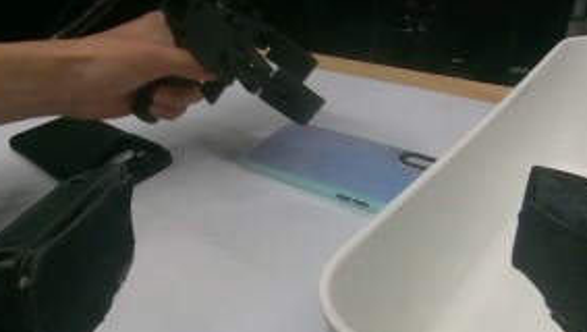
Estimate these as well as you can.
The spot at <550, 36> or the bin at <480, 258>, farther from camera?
the spot at <550, 36>

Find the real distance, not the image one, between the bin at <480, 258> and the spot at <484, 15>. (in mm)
roughly 1735 millimetres

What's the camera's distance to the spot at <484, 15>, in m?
roughly 1.741 metres

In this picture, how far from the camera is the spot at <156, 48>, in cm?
roughly 28.8 centimetres

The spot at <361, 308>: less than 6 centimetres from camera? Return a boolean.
false

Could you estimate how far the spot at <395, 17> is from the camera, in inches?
roughly 66.5 inches

